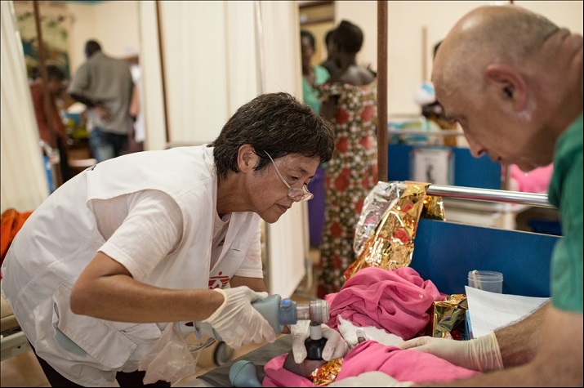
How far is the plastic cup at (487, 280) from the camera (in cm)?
160.7
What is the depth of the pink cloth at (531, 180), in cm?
382.2
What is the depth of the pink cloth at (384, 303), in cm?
146.2
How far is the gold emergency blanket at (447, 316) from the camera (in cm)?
142.3
